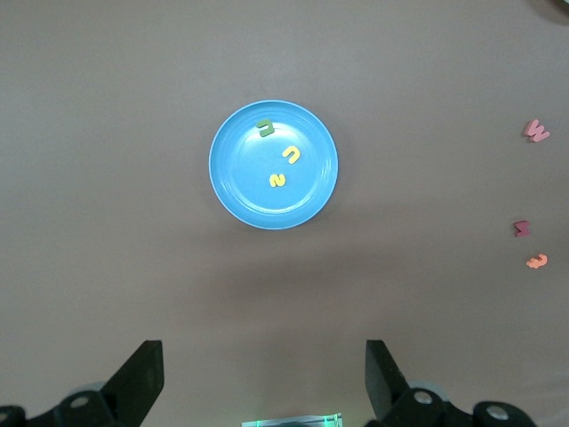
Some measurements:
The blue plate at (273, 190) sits 22 inches from the camera.
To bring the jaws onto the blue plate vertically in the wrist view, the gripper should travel 3 inches up.
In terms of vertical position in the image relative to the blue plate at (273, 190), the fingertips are further down.
